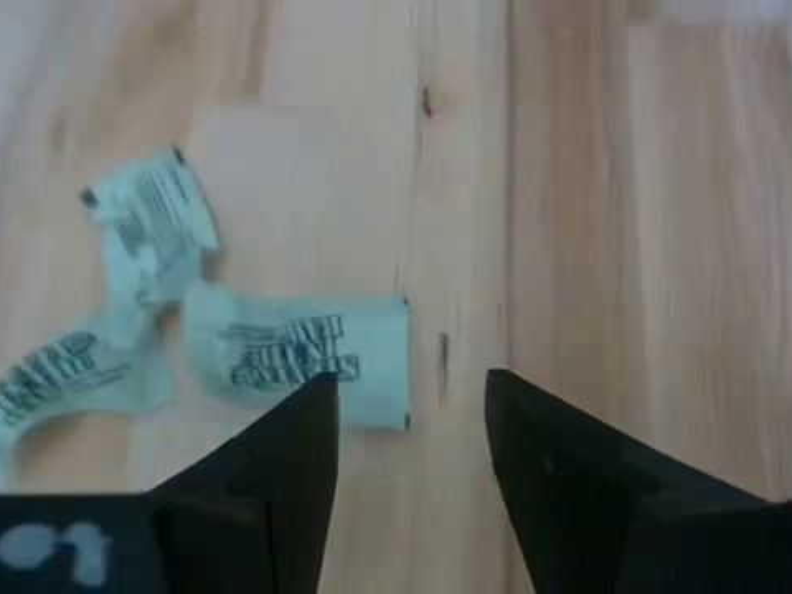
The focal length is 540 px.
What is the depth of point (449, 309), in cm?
14.1
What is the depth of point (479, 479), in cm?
12.7
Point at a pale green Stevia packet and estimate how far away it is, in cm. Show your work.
Location: (263, 344)
Edges: (187, 348), (408, 363)
Apparent span = √((408 − 187)² + (363 − 348)²) = 222 px
Real span ≈ 5.8 cm
Distance = focal length × real span / apparent span = 540 × 5.8 / 222 = 14.1 cm
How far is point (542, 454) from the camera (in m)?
0.080
